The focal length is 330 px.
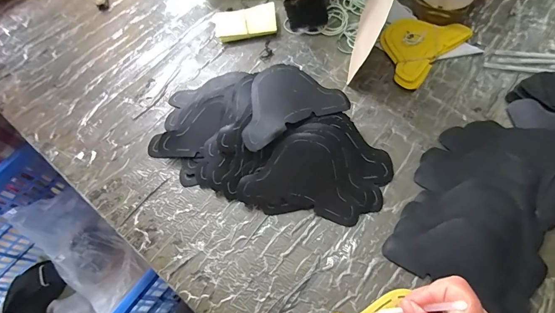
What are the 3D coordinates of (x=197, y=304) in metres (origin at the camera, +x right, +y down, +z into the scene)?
(-0.080, 0.150, 0.336)

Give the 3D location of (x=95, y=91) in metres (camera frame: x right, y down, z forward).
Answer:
(-0.266, -0.095, 0.488)

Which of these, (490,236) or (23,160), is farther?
(23,160)

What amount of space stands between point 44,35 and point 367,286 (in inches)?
24.44

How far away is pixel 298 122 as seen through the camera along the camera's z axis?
375 mm

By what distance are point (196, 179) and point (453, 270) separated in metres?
0.30

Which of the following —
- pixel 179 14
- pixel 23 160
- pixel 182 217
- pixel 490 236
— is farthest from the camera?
pixel 23 160

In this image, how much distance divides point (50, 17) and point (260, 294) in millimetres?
580

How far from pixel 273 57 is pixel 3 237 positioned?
0.71m

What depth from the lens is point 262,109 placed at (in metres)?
0.38

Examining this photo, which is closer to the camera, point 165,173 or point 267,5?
point 165,173

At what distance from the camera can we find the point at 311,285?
0.34 m

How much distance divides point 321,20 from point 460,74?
21.1 cm

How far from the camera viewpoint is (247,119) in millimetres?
379

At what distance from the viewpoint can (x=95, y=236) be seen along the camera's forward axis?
0.79 metres

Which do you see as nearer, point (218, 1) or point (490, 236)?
point (490, 236)

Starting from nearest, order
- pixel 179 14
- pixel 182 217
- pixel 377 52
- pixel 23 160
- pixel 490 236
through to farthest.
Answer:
pixel 490 236 < pixel 182 217 < pixel 377 52 < pixel 179 14 < pixel 23 160

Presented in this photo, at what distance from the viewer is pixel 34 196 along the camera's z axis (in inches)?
29.15

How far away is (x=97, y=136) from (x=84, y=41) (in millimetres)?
197

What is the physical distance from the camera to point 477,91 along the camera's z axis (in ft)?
1.39

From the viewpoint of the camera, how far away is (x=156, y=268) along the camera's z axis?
0.36m

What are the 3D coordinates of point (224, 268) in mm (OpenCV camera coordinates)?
(-56, 119, 352)

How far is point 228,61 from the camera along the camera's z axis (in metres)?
0.50
